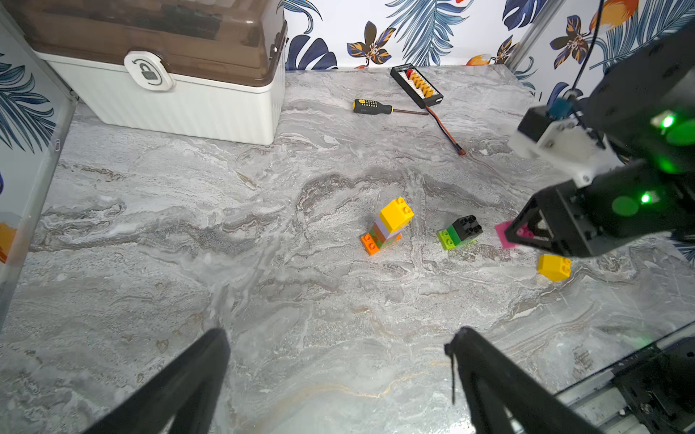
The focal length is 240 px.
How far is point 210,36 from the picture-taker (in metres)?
0.322

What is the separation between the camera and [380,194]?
45.7 centimetres

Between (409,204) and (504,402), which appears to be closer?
(504,402)

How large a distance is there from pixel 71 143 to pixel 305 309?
0.485 m

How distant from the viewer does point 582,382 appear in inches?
13.61

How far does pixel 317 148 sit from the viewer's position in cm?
49.1

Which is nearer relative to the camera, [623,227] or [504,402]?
[504,402]

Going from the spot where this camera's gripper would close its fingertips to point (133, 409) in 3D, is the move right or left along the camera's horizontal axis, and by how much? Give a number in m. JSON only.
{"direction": "left", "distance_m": 0.050}

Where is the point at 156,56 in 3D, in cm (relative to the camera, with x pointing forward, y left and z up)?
(32.6, 24.9, 18.7)

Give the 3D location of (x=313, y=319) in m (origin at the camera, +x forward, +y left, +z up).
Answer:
(0.338, 0.040, -0.149)

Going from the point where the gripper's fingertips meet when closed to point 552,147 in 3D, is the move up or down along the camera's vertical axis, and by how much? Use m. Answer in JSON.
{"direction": "up", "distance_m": 0.107}

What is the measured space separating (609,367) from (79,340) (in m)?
0.718

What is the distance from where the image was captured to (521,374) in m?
0.068

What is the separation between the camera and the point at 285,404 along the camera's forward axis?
289 mm

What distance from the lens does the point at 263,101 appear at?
385 millimetres

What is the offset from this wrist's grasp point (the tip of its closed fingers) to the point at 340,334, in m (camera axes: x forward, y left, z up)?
(0.238, 0.003, -0.116)

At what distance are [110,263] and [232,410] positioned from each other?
9.84 inches

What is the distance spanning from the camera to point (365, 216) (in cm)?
43.0

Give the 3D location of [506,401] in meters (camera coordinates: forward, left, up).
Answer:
(0.070, -0.047, -0.053)

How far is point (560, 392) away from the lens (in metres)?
0.336

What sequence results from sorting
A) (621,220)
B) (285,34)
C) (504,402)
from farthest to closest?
(285,34), (621,220), (504,402)

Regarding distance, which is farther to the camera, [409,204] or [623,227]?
[409,204]

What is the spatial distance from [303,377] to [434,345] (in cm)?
18.4

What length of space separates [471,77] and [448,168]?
1.204 ft

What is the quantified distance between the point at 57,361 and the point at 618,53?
1.169m

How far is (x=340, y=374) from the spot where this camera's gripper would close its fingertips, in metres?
0.265

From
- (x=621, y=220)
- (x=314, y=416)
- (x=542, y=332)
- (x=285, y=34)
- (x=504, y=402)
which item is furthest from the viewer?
(x=285, y=34)
